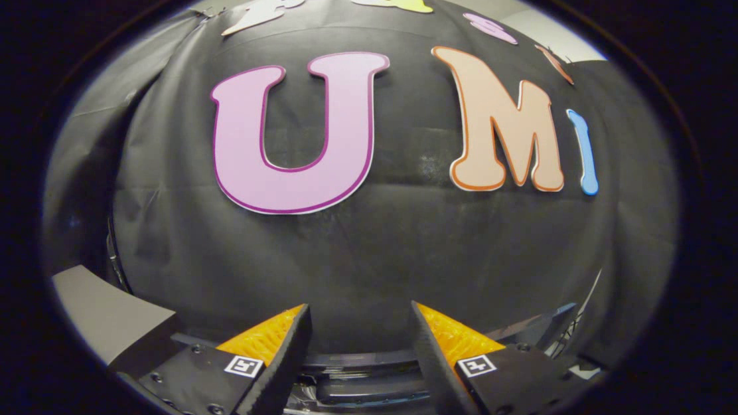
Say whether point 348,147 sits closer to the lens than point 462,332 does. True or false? false
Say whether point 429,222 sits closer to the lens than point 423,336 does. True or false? false
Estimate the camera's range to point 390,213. 11.2 inches
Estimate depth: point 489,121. 10.6 inches
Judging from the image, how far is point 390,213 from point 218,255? 11.0 inches
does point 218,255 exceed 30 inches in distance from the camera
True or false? false
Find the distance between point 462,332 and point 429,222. 8.0 inches
